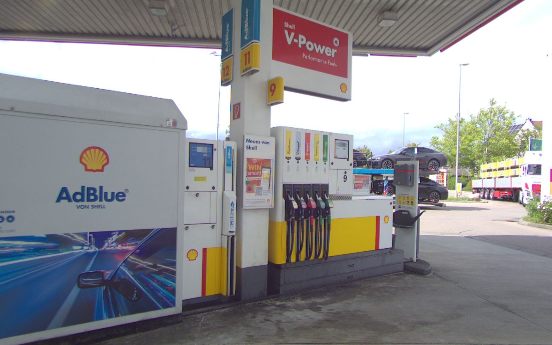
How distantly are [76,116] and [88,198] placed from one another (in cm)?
71

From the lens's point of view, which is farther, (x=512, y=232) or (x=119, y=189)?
(x=512, y=232)

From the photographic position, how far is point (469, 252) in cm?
773

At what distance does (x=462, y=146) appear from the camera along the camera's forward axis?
71.3 m

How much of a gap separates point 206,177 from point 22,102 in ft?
5.96

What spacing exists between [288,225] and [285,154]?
0.88 meters

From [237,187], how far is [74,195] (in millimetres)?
1867

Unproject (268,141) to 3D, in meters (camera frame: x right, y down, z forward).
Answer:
(-0.10, -0.37, 4.36)

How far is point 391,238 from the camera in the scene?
19.6 ft

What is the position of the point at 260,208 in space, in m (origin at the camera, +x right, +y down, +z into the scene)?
(-0.20, 0.44, 4.33)

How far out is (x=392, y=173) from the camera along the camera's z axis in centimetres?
623

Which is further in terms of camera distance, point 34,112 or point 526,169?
point 526,169

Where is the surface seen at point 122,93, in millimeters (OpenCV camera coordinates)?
(-1479, -727, 3253)

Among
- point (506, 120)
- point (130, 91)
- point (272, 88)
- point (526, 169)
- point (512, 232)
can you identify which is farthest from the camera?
point (506, 120)

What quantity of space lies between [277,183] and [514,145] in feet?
246

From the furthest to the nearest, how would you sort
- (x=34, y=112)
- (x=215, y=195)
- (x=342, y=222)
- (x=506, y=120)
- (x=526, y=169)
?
(x=506, y=120) → (x=526, y=169) → (x=342, y=222) → (x=215, y=195) → (x=34, y=112)

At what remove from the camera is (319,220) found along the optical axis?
4817 millimetres

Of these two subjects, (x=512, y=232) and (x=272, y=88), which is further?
(x=512, y=232)

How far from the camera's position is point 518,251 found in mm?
8338

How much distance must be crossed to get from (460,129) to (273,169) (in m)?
79.3

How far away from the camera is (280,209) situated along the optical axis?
4.43 meters

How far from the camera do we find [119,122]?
319 cm

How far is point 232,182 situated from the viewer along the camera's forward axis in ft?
13.5
